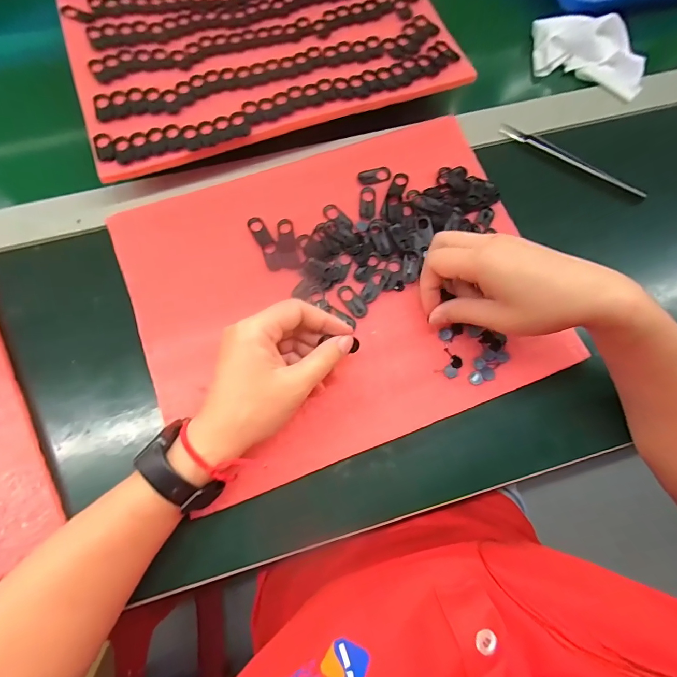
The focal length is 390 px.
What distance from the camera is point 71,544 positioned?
234mm

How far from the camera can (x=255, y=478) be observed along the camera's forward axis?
0.963 feet

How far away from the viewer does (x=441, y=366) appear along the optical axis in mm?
317

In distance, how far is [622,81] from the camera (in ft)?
1.363

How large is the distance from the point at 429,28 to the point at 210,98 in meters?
0.229

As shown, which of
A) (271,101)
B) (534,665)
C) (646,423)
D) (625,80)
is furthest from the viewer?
(625,80)

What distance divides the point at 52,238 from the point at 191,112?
0.547ft

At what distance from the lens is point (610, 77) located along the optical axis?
1.373 ft

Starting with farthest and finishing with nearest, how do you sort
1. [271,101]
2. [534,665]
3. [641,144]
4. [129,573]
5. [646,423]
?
[641,144] > [271,101] > [646,423] > [129,573] > [534,665]

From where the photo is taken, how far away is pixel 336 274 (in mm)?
333

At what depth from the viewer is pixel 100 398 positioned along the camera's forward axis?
311 millimetres

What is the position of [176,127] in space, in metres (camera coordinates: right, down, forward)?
(-0.140, -0.183, 0.334)

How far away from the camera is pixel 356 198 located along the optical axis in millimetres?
355

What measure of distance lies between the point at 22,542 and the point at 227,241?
0.875 feet

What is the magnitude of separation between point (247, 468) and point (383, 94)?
0.345 metres

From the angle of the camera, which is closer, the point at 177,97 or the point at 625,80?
the point at 177,97

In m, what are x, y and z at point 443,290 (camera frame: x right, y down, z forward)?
(0.091, -0.041, 0.335)

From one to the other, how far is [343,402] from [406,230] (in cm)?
16.2

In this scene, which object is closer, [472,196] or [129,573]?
[129,573]

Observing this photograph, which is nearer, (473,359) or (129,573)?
(129,573)

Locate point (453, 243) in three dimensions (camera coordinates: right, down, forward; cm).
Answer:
(8.6, -7.1, 28.9)

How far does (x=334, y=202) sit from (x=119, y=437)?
0.870ft

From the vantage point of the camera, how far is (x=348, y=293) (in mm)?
332
